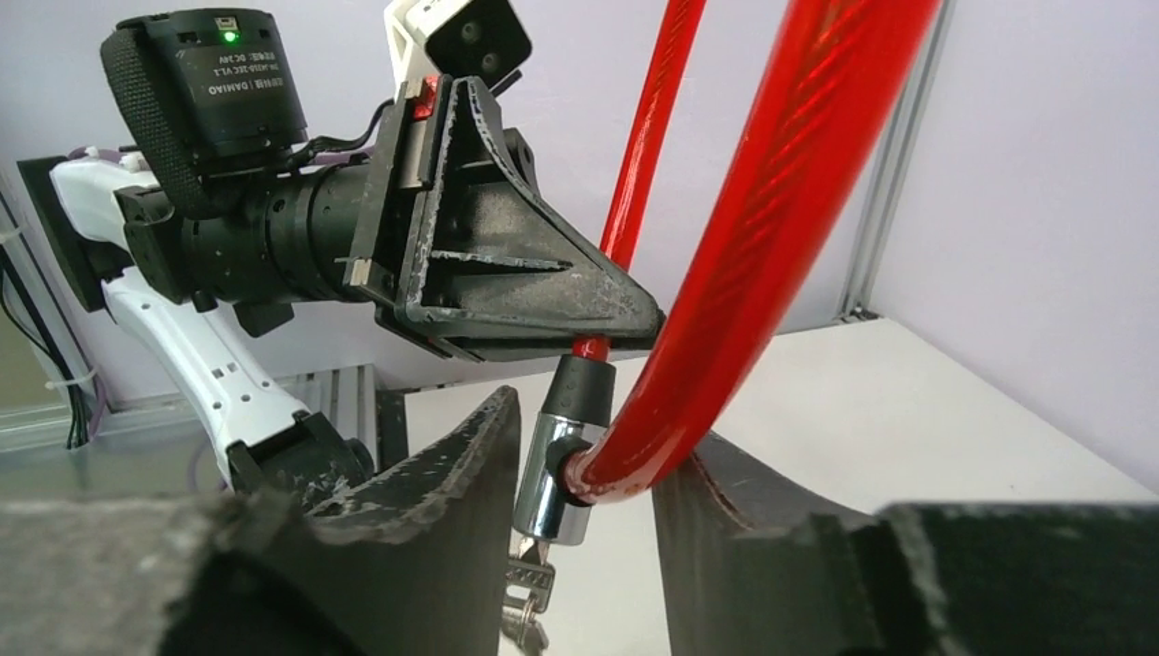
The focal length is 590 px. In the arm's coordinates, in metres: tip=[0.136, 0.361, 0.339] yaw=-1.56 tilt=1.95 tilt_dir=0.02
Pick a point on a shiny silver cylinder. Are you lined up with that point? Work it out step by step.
Shiny silver cylinder: at (548, 520)
Spot straight below the gripper: (581, 548)
Error right in the picture ≈ -0.010 m
Error up in the picture ≈ 0.005 m
Picture right, in the arm's axes = (cos(yaw), sin(yaw)) = (cos(-1.56), sin(-1.56)) = (0.011, -1.000)
Picture up, in the arm's axes = (-sin(yaw), cos(yaw)) = (1.000, 0.011)
Move = error right × picture right + error up × picture up = -0.010 × (0.011, -1.000) + 0.005 × (1.000, 0.011) = (0.005, 0.010) m
Target = tip + move = (0.136, 0.361) + (0.005, 0.010) = (0.141, 0.371) m
Length of the move = √(0.005² + 0.010²) = 0.011 m
Lined up (within 0.02 m)? 0.011 < 0.02, so yes
